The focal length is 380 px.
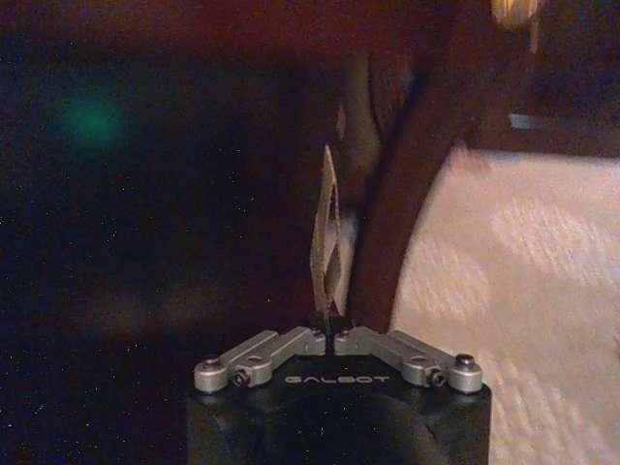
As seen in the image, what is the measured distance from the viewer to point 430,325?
87.8 centimetres

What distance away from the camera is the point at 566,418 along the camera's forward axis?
0.711 meters

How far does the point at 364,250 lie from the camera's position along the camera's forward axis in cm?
45.3

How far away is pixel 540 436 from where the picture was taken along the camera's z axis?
26.82 inches

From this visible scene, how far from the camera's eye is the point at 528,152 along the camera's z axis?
67.88 inches
